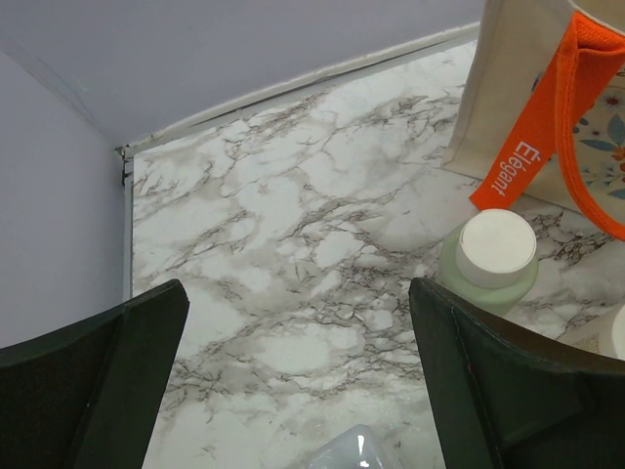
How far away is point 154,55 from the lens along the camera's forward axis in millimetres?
507

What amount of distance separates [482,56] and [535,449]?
0.984 ft

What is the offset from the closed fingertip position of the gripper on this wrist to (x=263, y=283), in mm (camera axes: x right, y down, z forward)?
(-55, 33, 301)

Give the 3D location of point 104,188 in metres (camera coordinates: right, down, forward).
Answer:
(-0.316, -0.077, 0.569)

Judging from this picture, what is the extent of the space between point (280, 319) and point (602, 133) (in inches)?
13.29

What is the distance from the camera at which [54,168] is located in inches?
18.79

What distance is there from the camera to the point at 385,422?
0.363 metres

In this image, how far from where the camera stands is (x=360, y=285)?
42.4 cm

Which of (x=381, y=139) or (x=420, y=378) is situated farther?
(x=381, y=139)

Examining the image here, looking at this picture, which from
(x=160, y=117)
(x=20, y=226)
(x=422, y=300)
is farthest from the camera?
(x=160, y=117)

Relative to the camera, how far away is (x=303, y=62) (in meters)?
0.565

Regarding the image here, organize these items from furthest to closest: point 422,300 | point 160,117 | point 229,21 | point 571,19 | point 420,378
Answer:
point 160,117
point 229,21
point 420,378
point 571,19
point 422,300

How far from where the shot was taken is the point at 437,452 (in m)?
0.343

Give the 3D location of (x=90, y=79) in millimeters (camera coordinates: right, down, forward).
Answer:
(-308, -219, 517)

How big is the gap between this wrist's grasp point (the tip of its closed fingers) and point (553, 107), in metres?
0.229

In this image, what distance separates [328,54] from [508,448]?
1.899 ft

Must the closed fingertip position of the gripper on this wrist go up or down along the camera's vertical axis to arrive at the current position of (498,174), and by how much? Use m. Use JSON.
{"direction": "up", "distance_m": 0.079}

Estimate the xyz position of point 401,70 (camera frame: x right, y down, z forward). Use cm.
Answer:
(12.2, -24.0, 54.2)

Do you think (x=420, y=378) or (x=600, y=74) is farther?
(x=420, y=378)

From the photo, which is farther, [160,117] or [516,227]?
[160,117]

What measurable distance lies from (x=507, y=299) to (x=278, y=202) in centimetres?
30.2

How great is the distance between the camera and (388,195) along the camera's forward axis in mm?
463

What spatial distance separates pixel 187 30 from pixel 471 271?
0.459m

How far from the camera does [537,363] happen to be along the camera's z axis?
0.224ft

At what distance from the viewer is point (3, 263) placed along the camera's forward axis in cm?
37.3

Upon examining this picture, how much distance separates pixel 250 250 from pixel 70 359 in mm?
396

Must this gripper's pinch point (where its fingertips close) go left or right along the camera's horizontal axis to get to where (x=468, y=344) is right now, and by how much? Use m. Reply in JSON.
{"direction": "right", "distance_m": 0.045}
